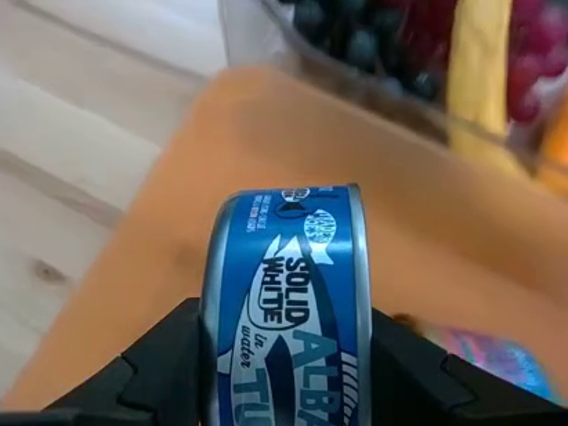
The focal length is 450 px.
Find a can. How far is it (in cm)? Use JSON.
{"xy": [286, 289], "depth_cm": 8.7}
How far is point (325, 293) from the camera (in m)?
0.09
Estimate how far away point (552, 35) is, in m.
0.23
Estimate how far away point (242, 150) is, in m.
0.25
